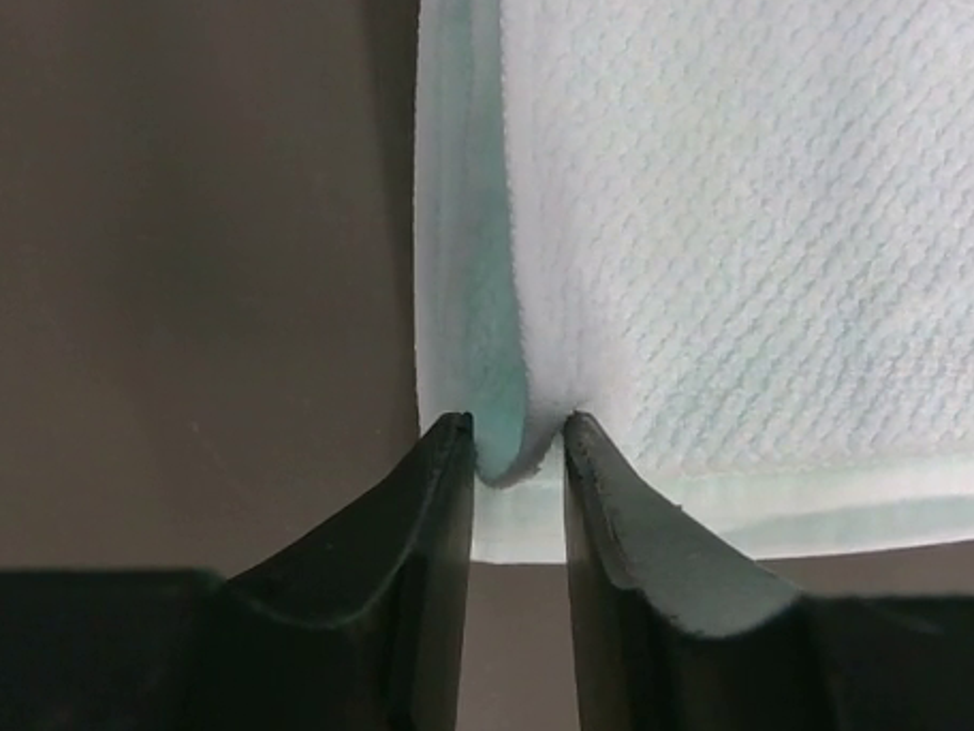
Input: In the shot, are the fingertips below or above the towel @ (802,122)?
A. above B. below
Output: B. below
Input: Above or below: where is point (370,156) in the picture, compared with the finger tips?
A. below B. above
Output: B. above
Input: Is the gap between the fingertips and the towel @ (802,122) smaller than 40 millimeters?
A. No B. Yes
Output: A. No
